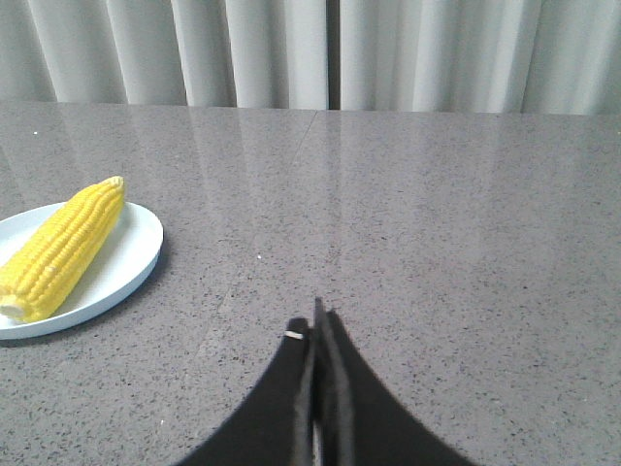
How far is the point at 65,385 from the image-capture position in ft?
1.044

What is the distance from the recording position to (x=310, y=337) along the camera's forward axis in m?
0.100

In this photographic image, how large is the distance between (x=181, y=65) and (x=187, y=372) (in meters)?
0.598

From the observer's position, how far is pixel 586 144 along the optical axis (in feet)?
2.008

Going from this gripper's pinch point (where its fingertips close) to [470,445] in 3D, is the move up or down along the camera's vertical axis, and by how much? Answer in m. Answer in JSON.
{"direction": "down", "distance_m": 0.094}

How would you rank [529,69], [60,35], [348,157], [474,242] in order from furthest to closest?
1. [60,35]
2. [529,69]
3. [348,157]
4. [474,242]

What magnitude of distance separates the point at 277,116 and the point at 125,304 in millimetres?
439

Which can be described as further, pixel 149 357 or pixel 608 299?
pixel 608 299

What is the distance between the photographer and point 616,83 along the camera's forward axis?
698mm

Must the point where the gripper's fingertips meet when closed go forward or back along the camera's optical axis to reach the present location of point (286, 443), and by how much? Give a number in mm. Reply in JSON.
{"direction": "back", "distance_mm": 51}

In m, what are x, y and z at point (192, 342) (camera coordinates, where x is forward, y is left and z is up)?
(0.346, 0.083, -0.087)

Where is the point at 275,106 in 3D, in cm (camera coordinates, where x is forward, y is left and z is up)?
(81.9, 5.5, 19.8)

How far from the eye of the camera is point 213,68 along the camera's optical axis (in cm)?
79.3

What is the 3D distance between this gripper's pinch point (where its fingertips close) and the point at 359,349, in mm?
228

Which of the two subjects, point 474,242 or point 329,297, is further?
point 474,242

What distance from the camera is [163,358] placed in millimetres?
335

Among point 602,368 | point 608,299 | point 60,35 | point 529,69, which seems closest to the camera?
point 602,368

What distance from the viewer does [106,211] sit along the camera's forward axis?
0.434m

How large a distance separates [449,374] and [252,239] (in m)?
0.220

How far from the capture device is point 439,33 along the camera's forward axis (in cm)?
69.1

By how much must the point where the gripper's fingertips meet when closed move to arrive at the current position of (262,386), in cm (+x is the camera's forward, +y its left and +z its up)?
(-3.4, 1.1, 0.4)

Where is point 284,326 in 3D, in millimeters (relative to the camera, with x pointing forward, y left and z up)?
(355, 17, -78)

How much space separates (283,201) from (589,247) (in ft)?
0.960

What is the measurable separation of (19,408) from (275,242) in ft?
0.761

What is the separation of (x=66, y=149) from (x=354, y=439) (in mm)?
696

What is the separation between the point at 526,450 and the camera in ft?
0.878

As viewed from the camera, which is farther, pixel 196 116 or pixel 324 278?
pixel 196 116
